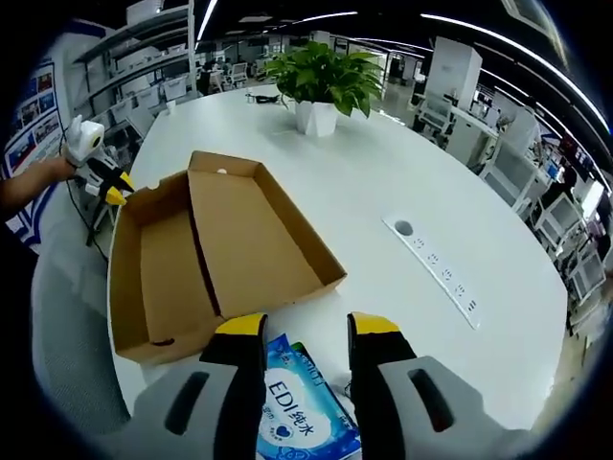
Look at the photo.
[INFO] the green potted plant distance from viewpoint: 46.5 centimetres
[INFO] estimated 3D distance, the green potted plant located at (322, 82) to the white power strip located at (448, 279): 57.3 centimetres
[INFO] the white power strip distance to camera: 29.8 centimetres
